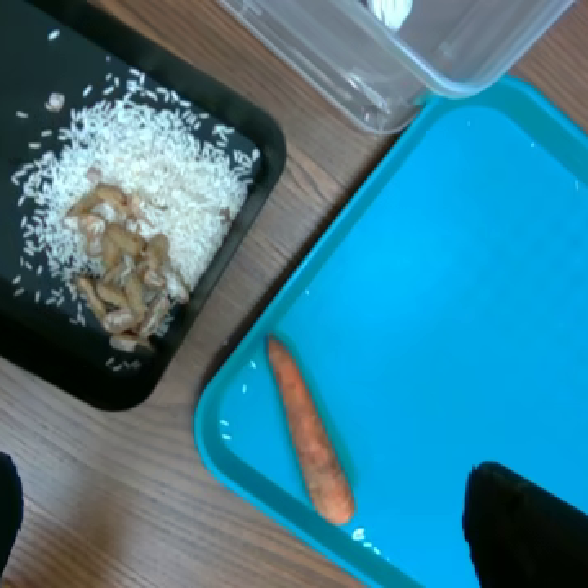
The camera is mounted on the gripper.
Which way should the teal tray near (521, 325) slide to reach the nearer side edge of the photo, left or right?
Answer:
right
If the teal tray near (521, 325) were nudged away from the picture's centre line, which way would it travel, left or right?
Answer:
right
